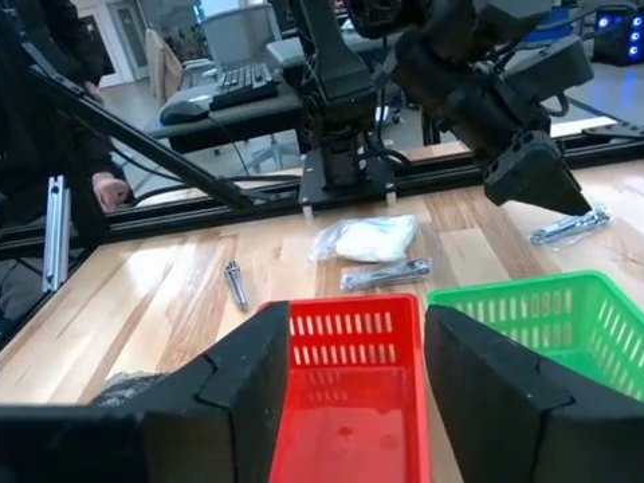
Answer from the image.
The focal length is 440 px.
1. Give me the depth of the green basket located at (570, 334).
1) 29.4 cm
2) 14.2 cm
1) 29.4 cm
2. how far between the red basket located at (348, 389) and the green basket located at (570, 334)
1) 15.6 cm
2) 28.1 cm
1) 15.6 cm
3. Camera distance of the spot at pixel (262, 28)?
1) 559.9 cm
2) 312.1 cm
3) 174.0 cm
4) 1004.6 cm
2) 312.1 cm
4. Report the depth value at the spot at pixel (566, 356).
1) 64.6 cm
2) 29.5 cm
2) 29.5 cm
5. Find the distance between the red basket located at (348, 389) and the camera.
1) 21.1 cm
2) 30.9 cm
2) 30.9 cm
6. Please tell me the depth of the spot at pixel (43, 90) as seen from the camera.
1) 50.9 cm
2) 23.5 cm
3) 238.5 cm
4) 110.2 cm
1) 50.9 cm
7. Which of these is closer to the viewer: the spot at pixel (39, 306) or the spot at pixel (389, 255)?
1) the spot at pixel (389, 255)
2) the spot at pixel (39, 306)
1) the spot at pixel (389, 255)
